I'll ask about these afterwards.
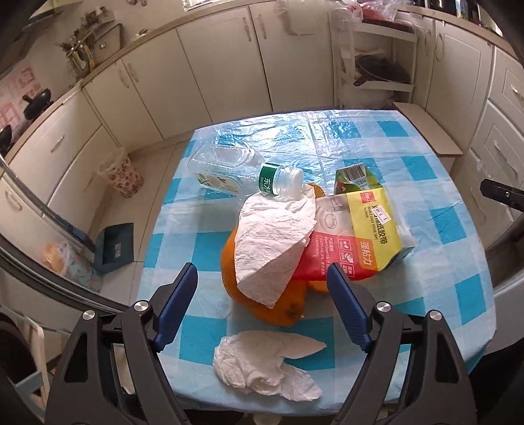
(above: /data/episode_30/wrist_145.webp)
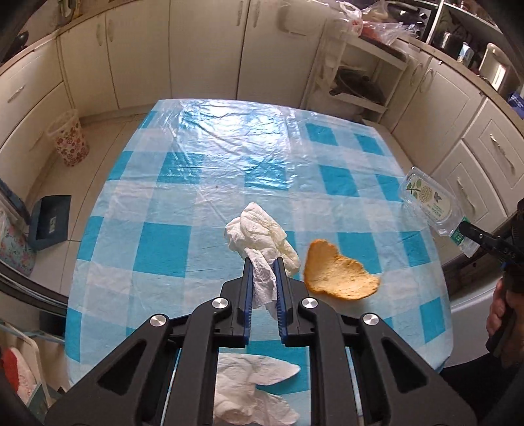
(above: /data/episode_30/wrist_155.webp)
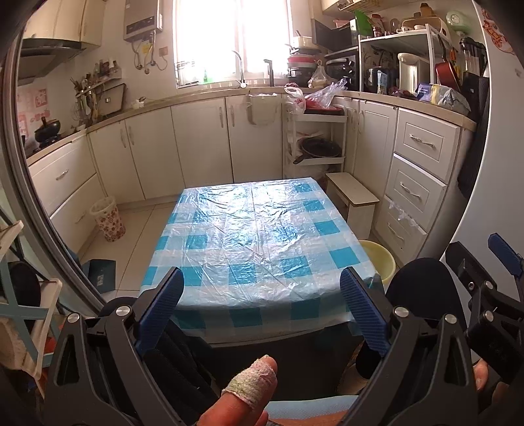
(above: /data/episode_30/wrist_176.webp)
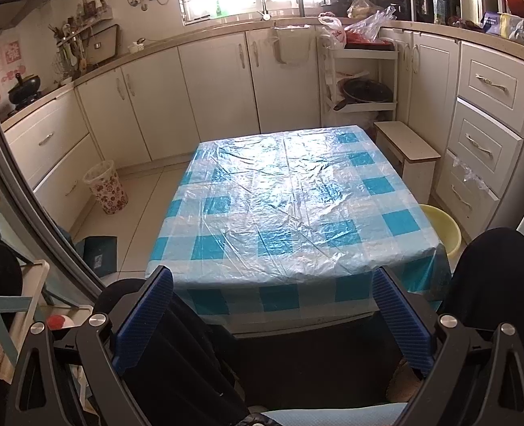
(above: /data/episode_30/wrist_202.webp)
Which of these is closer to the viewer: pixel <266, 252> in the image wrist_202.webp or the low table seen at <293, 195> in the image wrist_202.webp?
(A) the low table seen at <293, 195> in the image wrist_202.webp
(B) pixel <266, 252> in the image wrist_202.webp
(B) pixel <266, 252> in the image wrist_202.webp
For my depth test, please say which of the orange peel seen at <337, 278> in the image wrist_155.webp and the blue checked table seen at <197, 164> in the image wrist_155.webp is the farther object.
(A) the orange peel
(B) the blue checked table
(B) the blue checked table
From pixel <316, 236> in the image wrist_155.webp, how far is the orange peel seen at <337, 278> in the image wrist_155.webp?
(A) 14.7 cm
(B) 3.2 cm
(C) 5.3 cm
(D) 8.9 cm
(C) 5.3 cm
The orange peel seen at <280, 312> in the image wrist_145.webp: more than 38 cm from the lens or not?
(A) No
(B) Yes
(A) No
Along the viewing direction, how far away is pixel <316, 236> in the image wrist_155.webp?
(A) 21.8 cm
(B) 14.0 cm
(A) 21.8 cm
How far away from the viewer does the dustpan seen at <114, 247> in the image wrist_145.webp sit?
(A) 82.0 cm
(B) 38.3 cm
(A) 82.0 cm
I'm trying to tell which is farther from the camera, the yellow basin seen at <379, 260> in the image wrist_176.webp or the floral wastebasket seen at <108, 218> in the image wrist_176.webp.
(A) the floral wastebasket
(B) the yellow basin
(A) the floral wastebasket
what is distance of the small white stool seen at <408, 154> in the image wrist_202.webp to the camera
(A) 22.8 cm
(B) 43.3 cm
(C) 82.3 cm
(C) 82.3 cm
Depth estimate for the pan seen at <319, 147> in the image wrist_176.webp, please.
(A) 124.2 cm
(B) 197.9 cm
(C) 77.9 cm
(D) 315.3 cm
(A) 124.2 cm
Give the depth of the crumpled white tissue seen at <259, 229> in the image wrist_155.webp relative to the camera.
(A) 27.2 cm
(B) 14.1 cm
(B) 14.1 cm
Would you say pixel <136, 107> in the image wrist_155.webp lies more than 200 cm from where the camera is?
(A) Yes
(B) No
(B) No
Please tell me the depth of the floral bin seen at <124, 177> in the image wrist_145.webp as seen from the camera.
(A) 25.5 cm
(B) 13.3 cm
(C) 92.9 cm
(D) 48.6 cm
(C) 92.9 cm
